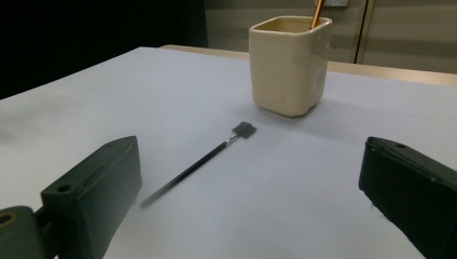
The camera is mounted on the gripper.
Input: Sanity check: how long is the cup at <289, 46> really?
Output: 13.8 centimetres end to end.
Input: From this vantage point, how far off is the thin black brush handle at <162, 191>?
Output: Close to 23.5 centimetres.
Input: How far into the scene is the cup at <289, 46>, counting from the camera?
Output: Depth: 25.5 centimetres.
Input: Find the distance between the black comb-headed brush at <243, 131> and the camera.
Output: Roughly 30.0 centimetres from the viewpoint.
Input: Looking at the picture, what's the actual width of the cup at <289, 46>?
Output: About 9.5 centimetres across.
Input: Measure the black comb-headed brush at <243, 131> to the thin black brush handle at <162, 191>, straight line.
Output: My estimate is 12.3 centimetres.
